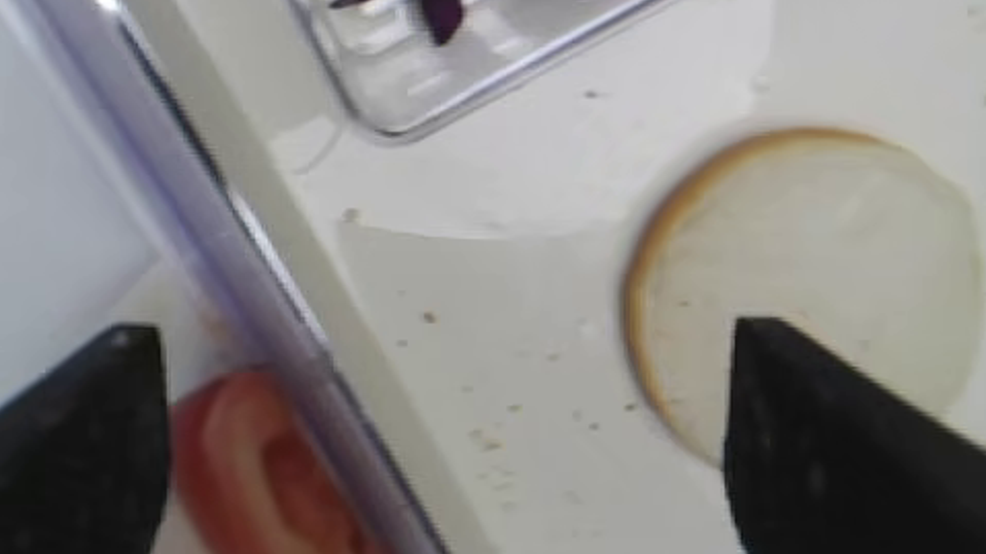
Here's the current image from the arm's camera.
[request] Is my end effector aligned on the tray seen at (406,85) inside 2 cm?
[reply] yes
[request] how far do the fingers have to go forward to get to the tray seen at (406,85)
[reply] 11.8 cm
